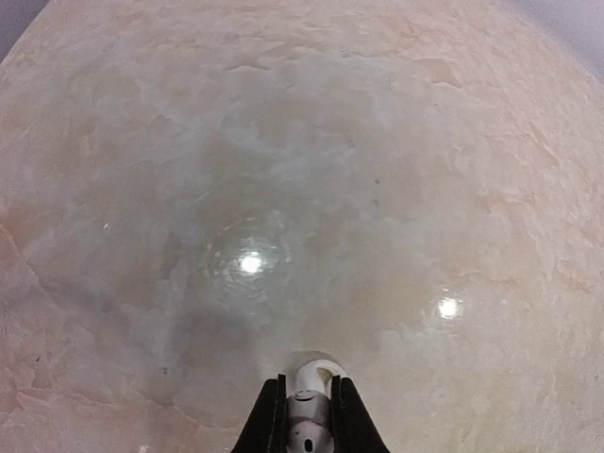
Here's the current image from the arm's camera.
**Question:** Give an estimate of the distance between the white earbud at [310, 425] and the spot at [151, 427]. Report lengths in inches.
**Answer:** 4.6

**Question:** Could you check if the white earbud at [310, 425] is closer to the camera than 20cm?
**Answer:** Yes

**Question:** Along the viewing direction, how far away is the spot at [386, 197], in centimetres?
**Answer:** 19.0

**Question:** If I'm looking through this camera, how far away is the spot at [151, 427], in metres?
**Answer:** 0.135

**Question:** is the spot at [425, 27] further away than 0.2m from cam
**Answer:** Yes

